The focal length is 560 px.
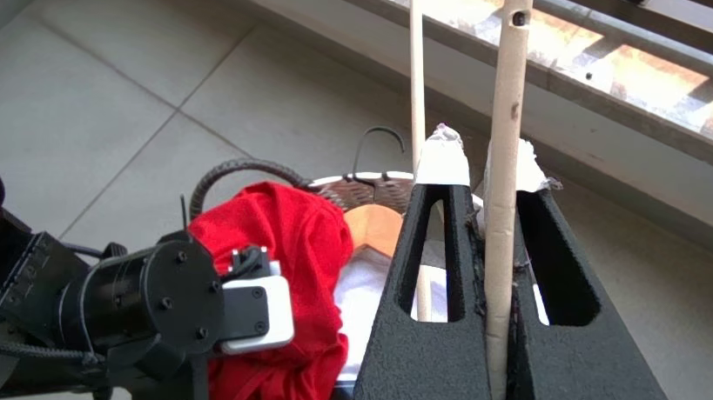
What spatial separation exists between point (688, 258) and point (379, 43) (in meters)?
0.552

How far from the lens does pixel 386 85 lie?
99.9cm

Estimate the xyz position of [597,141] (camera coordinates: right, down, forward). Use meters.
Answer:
(0.306, -0.074, 0.687)

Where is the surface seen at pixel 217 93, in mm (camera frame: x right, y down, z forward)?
(-264, -206, 1123)

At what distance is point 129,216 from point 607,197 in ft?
2.695

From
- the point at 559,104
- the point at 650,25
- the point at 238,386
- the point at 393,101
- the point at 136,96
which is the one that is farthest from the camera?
the point at 136,96

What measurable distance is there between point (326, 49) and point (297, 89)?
0.092 meters

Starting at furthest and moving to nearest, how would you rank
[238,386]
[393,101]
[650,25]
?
[393,101]
[650,25]
[238,386]

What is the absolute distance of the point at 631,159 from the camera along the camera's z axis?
67.2cm

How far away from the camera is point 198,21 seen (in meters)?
1.215

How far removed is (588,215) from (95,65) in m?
1.044

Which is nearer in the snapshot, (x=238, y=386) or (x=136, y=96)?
(x=238, y=386)

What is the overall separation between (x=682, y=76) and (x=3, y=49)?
1420 mm

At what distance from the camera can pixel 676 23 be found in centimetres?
53.5

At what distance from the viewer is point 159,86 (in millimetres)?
1177

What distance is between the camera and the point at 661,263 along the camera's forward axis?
75.8cm

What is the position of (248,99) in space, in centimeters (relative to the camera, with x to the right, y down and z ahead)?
(-20.0, -19.1, 109.3)

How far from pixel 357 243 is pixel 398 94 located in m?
0.529

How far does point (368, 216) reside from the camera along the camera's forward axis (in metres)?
0.533

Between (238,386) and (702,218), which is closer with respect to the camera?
(238,386)

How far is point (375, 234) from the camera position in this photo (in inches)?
20.50

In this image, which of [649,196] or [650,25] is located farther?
[649,196]

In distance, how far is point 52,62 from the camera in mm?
1307
